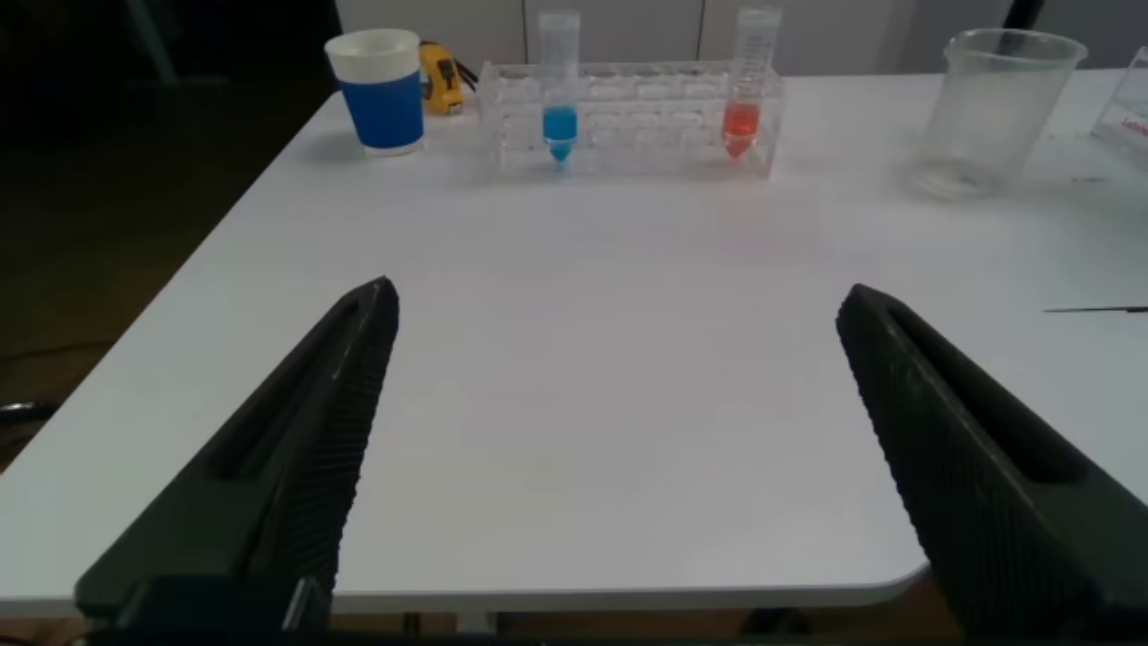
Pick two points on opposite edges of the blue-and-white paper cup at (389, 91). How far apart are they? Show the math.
Physical size ≈ 6.4 cm
Edges: (343, 94), (420, 90)
Apparent size = √((420 - 343)² + (94 - 90)²) = 77 px
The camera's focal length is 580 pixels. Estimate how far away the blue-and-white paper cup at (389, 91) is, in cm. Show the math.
Distance from the camera = focal length × physical size / apparent size = 580 × 6.4 / 77 = 48.2 cm
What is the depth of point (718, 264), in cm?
38.6
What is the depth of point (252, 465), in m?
0.072
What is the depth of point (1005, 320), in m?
0.339
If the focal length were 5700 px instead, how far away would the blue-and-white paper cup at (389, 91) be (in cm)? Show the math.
Distance from the camera = focal length × physical size / apparent size = 5700 × 6.4 / 77 = 473.8 cm
